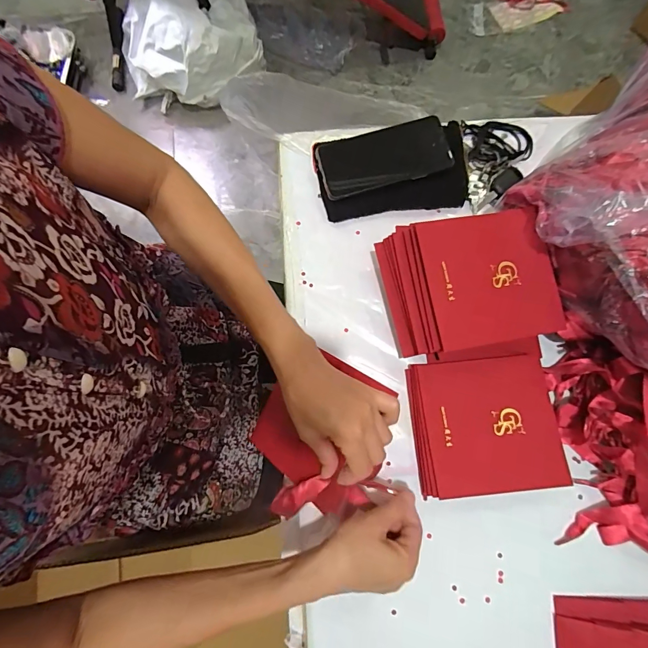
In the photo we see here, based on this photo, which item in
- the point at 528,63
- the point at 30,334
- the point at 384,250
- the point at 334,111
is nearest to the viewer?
the point at 30,334

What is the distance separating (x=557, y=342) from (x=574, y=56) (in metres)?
1.56

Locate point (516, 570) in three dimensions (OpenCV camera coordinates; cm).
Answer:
(20.9, 26.7, 39.6)

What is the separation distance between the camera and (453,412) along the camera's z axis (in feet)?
1.32

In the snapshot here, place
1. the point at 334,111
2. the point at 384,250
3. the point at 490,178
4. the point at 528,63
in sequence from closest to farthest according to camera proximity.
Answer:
1. the point at 384,250
2. the point at 490,178
3. the point at 334,111
4. the point at 528,63

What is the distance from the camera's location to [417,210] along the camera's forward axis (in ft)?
1.58

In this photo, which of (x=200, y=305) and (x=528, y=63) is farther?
(x=528, y=63)

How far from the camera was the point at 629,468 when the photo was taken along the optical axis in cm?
38.3

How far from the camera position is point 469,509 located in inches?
16.45

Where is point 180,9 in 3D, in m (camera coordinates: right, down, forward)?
(-0.499, -1.096, 1.272)

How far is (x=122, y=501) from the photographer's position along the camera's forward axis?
412 millimetres

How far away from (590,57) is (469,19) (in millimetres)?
486

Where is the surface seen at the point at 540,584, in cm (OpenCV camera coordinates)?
(23.3, 28.0, 39.2)

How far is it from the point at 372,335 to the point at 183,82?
4.582 feet

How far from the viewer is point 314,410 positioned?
1.047 feet

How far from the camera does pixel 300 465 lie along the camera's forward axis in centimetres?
40.1

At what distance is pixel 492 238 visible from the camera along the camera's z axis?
0.39m

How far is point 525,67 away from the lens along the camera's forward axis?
144.2cm

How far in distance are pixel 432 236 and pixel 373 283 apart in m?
0.10

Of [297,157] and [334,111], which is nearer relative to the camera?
[297,157]

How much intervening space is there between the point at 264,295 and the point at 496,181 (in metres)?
0.36

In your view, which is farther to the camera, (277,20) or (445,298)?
(277,20)

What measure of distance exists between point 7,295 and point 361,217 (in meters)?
0.38
